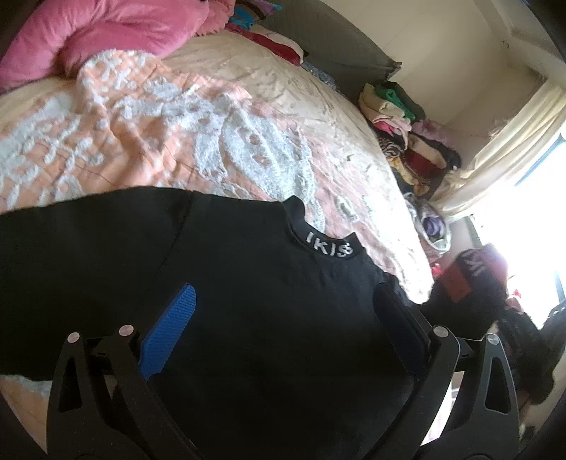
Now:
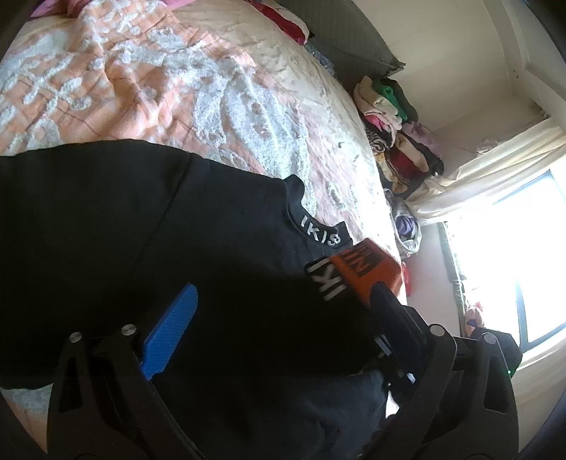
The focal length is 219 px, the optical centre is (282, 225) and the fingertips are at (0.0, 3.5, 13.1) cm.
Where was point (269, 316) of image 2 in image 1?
[277, 326]
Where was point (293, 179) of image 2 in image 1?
[292, 200]
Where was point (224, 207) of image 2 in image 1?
[226, 233]
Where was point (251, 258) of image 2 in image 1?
[256, 275]
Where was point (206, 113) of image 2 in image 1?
[206, 152]
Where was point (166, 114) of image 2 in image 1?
[169, 159]
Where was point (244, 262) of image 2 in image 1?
[249, 279]
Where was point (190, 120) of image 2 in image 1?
[192, 161]
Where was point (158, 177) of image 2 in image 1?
[165, 213]
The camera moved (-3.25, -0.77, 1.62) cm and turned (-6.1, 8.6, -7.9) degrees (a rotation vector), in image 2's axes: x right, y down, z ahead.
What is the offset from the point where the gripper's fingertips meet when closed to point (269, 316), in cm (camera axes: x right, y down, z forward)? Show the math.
Match in image 1: (277, 326)
Lens distortion: small
Corrected for the turn = (277, 326) rotated by (6.1, -8.6, 7.9) degrees = (233, 297)
Parallax in x = 233 − 269 = -36 px
Pixels from centre = 233 − 282 = -49 px
Depth = (focal length × move right − pixels from centre × move ahead) / parallax = (219 × (-3.25) − (-49) × 1.62) / (-36) = (-711.75 − (-79.38)) / (-36) = -632.37 / (-36) = 17.6 cm
Right of the camera ≈ -1.1 cm
Down from the camera ≈ 7.8 cm
Offset = (right, down, depth) − fingertips = (-1.1, 7.8, 17.6) − (0.0, 3.5, 13.1) = (-1.1, 4.3, 4.5) cm
Would the fingertips close on that exact spot? no
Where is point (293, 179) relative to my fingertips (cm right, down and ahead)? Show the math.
Match in image 1: (292, 200)
Lens distortion: small
Corrected for the turn = (292, 200) rotated by (6.1, -8.6, 7.9) degrees = (264, 175)
Parallax in x = 264 − 293 = -29 px
Pixels from centre = 264 − 282 = -18 px
Depth = (focal length × move right − pixels from centre × move ahead) / parallax = (219 × (-3.25) − (-18) × 1.62) / (-29) = (-711.75 − (-29.16)) / (-29) = -682.59 / (-29) = 23.5 cm
Right of the camera = (x − centre x) × depth / focal length = (293 − 282) × 23.5 / 219 = 1.2 cm
Down from the camera = (y − centre y) × depth / focal length = (179 − 225) × 23.5 / 219 = -4.9 cm
Offset = (right, down, depth) − fingertips = (1.2, -4.9, 23.5) − (0.0, 3.5, 13.1) = (1.2, -8.4, 10.4) cm
Would the fingertips close on that exact spot? no
